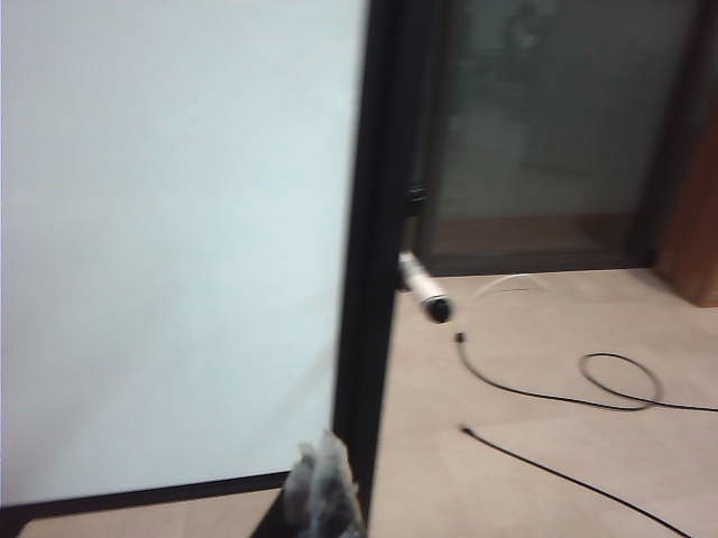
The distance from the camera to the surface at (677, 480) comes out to 1272 mm.
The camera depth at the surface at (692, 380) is 1671 mm.
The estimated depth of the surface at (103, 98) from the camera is 259 mm.
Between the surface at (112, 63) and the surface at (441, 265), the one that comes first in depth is the surface at (112, 63).
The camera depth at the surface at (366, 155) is 296 mm.
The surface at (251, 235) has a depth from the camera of 308 mm.
